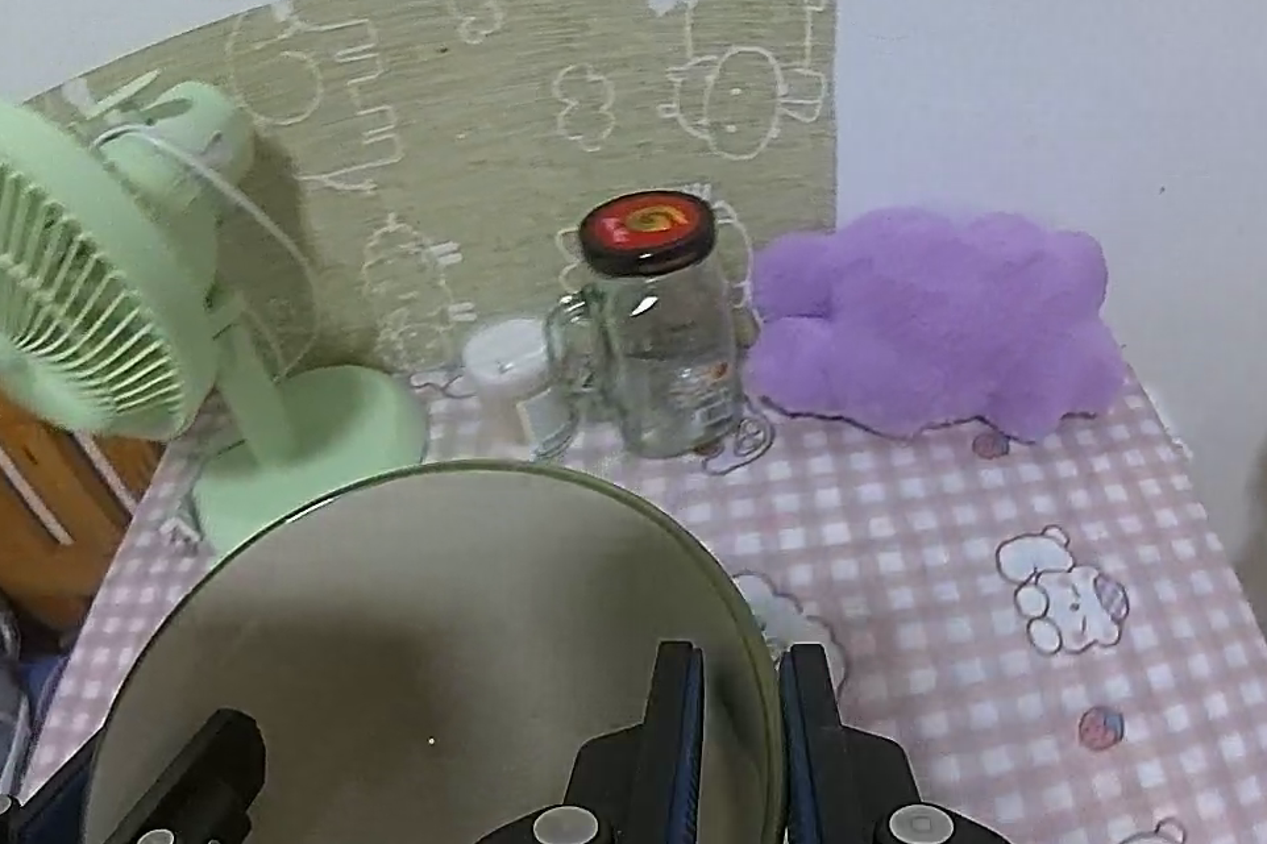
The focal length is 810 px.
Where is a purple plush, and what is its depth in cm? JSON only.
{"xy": [905, 319], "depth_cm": 43.8}
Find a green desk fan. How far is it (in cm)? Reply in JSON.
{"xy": [63, 253], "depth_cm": 23.2}
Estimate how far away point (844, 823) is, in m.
0.079
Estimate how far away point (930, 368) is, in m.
0.441
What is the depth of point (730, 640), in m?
0.112
